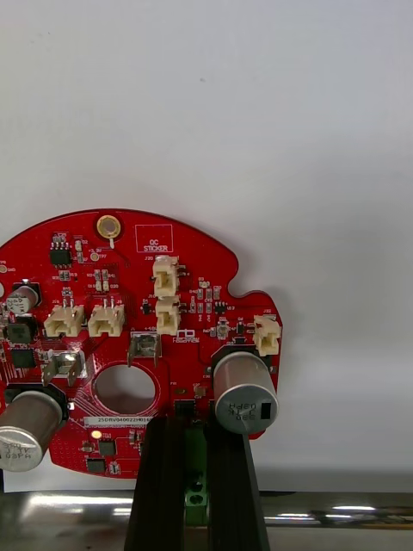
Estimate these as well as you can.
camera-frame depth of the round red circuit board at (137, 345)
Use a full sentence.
The round red circuit board at (137, 345) lies at roughly 9.8 cm from the camera.
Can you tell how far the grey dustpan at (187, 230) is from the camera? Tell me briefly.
I don't see a grey dustpan.
